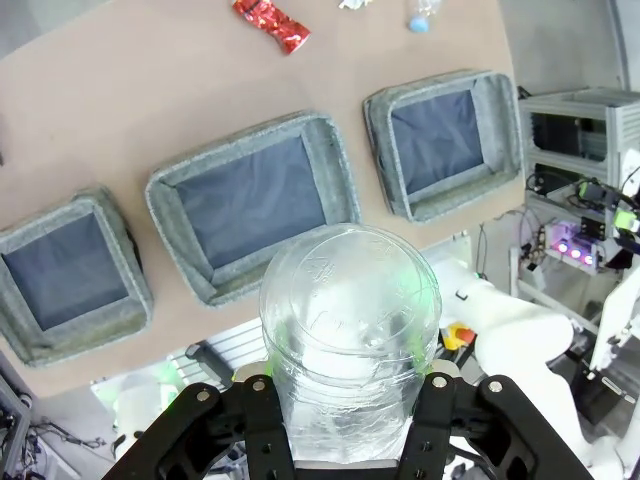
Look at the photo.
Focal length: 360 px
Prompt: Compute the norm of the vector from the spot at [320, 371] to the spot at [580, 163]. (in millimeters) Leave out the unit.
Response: 1875

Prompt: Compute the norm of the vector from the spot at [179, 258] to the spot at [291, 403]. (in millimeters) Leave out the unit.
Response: 443

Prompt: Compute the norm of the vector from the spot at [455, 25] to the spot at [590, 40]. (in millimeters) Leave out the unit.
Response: 2371

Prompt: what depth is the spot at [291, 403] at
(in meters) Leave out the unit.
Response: 0.109

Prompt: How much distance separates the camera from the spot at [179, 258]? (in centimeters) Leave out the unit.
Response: 50.4

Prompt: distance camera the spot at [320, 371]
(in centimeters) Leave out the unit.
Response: 10.1

